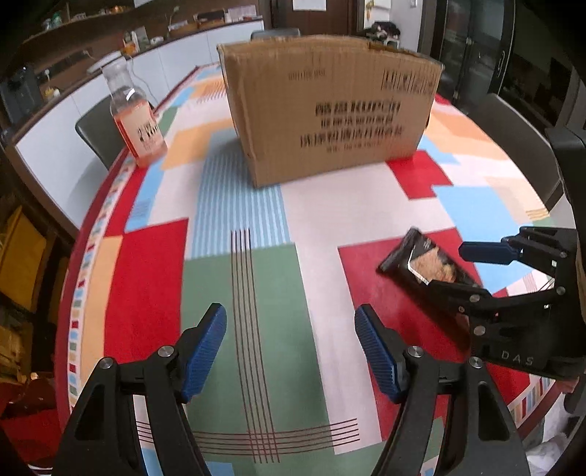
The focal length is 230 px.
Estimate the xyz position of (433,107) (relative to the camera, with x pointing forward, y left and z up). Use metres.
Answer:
(0.408, -0.370, 0.366)

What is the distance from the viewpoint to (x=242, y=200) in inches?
9.58

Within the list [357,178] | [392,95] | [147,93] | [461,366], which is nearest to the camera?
[461,366]

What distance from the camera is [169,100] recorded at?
18.98 inches

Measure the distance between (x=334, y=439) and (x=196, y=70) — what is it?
4.105ft

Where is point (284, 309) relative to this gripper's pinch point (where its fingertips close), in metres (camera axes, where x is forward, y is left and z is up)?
(0.048, 0.005, -0.014)

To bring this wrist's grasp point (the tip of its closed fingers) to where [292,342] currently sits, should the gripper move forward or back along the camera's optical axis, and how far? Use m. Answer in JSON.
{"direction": "forward", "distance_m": 0.033}

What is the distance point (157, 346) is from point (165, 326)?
2.1 centimetres

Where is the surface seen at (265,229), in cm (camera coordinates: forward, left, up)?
(22.1, 2.5, 2.0)

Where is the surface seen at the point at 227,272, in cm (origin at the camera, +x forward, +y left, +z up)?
(19.8, 5.7, -2.1)

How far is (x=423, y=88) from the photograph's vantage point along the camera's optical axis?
172 millimetres

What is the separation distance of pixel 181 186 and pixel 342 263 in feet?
0.73

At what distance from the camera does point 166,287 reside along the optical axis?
191 mm

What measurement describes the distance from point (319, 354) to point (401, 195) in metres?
0.20

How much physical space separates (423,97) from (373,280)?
218 millimetres

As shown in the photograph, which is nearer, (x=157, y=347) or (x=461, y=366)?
(x=461, y=366)

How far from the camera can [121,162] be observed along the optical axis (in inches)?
12.90

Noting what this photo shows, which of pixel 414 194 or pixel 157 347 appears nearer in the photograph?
pixel 157 347

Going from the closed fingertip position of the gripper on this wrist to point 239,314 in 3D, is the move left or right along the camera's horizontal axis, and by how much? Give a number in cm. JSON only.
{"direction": "left", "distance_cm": 4.2}

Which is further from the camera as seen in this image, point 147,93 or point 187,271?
point 147,93

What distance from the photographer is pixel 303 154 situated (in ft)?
0.73

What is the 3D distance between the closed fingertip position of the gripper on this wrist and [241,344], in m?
0.07

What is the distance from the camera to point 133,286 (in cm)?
19.2

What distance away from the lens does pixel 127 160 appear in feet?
1.07

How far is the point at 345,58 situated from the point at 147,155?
0.32m

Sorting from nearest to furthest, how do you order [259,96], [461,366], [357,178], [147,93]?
[461,366], [259,96], [357,178], [147,93]

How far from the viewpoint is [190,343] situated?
0.270 feet
